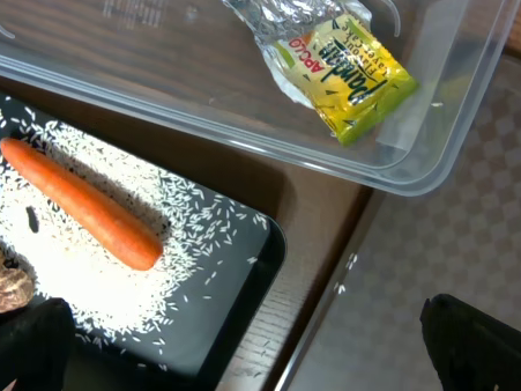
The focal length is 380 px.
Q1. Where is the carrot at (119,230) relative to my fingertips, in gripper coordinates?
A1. Left by 90 millimeters; down by 72 millimeters; forward by 149 millimeters

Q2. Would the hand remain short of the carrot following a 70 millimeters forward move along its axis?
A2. Yes

